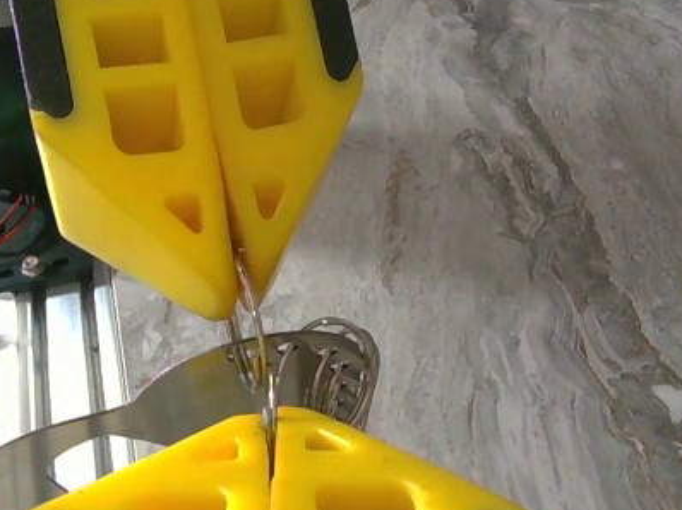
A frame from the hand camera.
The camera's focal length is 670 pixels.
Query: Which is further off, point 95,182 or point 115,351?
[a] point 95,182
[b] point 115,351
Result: b
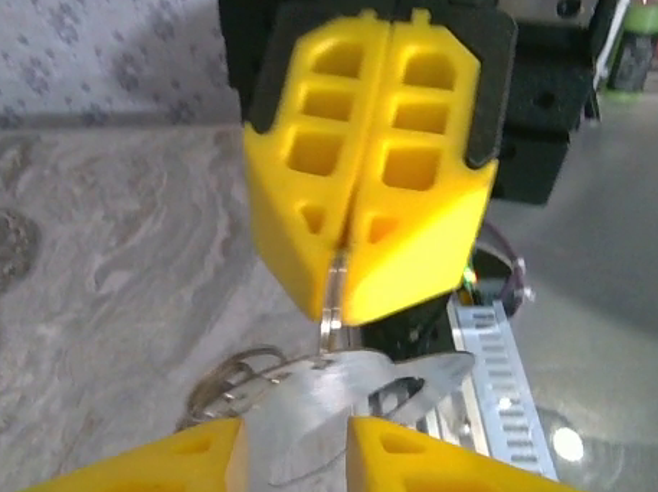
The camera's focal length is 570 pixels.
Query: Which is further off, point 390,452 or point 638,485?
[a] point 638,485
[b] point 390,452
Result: a
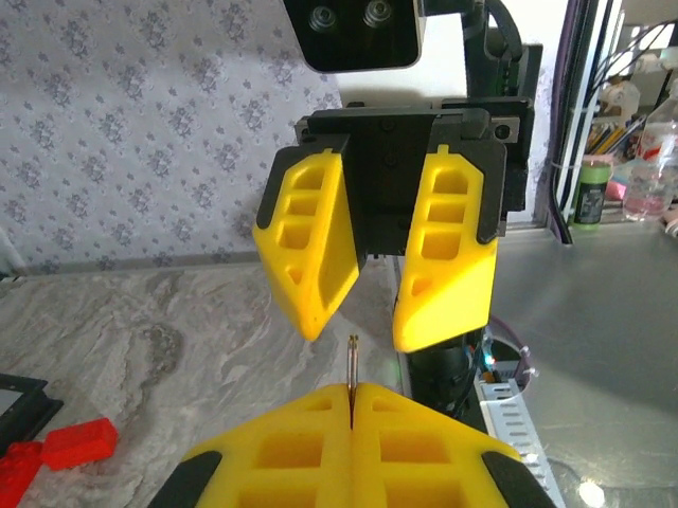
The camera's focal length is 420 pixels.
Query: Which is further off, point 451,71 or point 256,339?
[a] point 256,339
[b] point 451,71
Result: a
